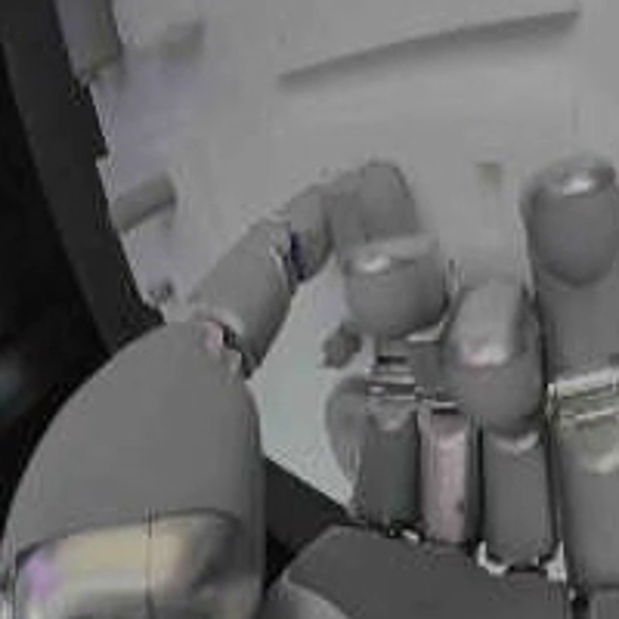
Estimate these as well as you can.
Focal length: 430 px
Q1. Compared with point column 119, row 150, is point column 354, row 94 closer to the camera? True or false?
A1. true

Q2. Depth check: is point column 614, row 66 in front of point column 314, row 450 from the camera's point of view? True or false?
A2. true

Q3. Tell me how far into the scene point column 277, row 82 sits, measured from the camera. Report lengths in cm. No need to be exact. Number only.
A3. 16

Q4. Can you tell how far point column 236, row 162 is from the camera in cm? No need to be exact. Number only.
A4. 20

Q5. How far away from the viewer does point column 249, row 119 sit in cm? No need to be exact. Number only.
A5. 18

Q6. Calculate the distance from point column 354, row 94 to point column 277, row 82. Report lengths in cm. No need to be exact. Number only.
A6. 4

